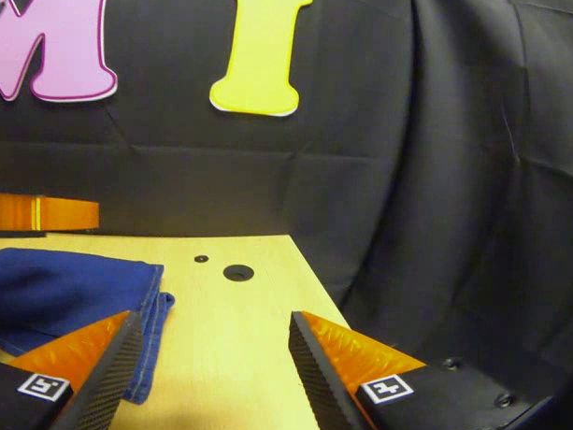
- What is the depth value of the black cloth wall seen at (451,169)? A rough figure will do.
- 0.57 meters
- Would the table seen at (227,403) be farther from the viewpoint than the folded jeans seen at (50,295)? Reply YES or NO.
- NO
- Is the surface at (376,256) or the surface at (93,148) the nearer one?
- The surface at (93,148)
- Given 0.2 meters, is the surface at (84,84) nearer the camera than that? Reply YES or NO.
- NO
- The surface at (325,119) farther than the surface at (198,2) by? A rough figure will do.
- 0.19 meters
